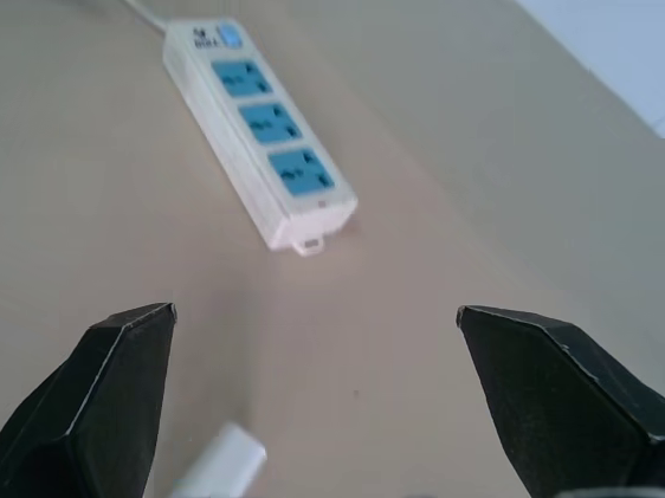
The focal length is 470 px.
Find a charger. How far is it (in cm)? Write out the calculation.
Location: (218, 461)
Edges: (196, 459), (241, 495)
Size in the image = √((241 − 196)² + (495 − 459)²) = 58 px
Real size ≈ 2.6 cm
Depth = focal length × real size / size in the image = 470 × 2.6 / 58 = 21.1 cm
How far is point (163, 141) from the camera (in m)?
0.301
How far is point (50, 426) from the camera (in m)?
0.059
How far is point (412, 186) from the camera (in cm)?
36.5
